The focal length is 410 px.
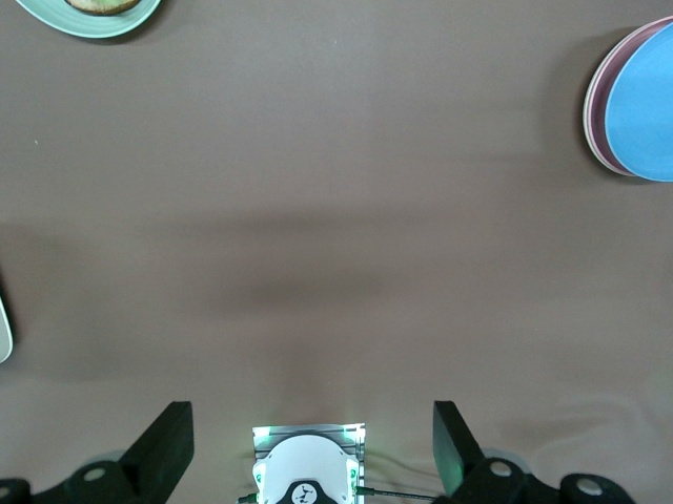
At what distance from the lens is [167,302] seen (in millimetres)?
609

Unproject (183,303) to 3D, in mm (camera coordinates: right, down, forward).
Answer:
(-235, 71, 610)

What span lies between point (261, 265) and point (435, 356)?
321 millimetres

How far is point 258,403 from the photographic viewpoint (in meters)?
0.678

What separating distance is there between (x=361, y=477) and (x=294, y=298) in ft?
1.252

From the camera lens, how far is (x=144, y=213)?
1.846ft

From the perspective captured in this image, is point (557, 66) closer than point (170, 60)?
No

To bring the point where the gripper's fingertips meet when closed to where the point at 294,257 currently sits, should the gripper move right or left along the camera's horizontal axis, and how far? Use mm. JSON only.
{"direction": "left", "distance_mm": 55}

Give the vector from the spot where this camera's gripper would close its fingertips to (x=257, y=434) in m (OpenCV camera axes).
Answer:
(-0.132, 0.245, 0.535)

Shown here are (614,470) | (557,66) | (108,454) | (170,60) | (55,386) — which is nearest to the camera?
(170,60)

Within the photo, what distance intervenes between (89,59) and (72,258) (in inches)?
10.61

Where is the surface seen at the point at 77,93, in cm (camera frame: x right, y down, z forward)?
(-33.0, -20.5, 50.8)

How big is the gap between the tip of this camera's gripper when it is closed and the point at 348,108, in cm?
45.1

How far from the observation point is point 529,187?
58.7cm

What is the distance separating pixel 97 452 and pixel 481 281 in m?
0.702

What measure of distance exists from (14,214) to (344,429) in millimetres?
599

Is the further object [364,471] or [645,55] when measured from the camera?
[364,471]

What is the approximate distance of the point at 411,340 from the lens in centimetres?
65.7

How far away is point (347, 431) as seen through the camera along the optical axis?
0.709 meters

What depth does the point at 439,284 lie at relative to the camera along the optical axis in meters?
0.628

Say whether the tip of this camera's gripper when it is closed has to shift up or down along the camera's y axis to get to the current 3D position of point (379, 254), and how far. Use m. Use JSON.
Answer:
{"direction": "up", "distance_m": 0.065}

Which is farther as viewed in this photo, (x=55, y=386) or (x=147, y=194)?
(x=55, y=386)

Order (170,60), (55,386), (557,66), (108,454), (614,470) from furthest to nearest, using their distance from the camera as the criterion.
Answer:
(614,470) > (108,454) > (55,386) > (557,66) > (170,60)

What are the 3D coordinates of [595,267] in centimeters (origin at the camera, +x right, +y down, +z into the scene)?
(40.3, 1.7, 63.6)

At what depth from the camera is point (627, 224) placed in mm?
616

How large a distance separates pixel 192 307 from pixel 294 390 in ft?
0.707

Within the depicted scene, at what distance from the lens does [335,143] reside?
54.8 cm
